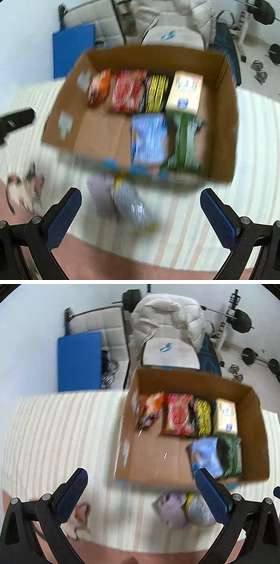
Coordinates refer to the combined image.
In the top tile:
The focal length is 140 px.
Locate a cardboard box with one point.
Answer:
(225, 119)

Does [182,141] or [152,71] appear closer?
[182,141]

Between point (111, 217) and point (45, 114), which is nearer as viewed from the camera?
point (111, 217)

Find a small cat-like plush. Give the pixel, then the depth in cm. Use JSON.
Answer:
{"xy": [24, 190], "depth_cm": 33.2}

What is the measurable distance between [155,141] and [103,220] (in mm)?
202

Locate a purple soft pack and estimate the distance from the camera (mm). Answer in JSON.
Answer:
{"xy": [101, 195], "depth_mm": 279}

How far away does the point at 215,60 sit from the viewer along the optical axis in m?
0.243

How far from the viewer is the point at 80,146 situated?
1.076 feet

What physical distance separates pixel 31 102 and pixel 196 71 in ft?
1.940

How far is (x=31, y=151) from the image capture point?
0.368m

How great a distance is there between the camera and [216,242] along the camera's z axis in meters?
0.205

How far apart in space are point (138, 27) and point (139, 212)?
4.078 ft

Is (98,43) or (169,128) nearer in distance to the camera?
(169,128)

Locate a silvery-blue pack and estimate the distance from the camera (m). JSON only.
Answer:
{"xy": [131, 204], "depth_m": 0.242}

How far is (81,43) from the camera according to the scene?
26.55 inches

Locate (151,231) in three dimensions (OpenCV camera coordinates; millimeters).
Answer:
(22, 181, 242)

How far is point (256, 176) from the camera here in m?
0.227

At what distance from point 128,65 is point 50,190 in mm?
386

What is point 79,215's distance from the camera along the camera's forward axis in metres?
0.280

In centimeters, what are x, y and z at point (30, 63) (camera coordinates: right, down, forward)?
(-62.5, -44.8, 55.9)

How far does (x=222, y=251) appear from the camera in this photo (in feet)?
0.636
